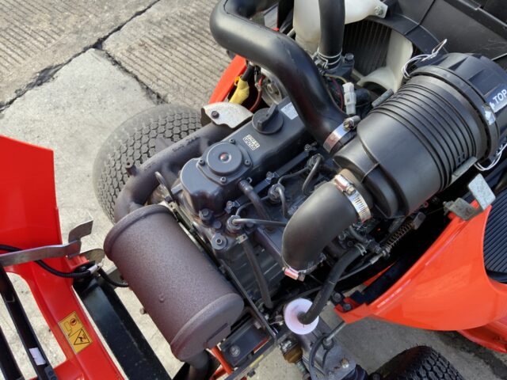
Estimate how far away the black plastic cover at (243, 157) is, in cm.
63.3
